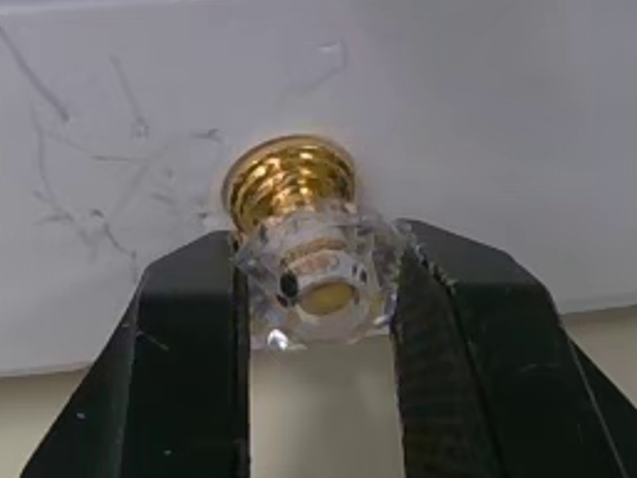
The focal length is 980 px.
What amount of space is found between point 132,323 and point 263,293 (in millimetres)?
17

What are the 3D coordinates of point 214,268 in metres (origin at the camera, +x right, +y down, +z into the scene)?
(-0.009, 0.002, 0.083)

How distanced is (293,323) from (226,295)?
0.044 ft

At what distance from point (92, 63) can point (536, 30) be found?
1.66 inches

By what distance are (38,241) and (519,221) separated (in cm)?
5.3

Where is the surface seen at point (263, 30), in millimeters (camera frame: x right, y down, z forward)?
(-5, -19, 88)

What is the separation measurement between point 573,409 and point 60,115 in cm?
5.2

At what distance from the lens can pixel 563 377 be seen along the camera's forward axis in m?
0.07

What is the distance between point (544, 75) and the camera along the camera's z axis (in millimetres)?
98

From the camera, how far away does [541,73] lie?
0.321ft

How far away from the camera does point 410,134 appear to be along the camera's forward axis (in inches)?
3.95

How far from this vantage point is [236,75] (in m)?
0.09

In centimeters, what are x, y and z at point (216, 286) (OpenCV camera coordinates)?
(-0.8, 0.4, 7.9)

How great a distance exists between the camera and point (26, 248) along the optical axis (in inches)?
3.96

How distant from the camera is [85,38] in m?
0.09

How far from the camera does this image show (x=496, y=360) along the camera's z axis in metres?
0.07

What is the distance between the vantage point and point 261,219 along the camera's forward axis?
9.5cm
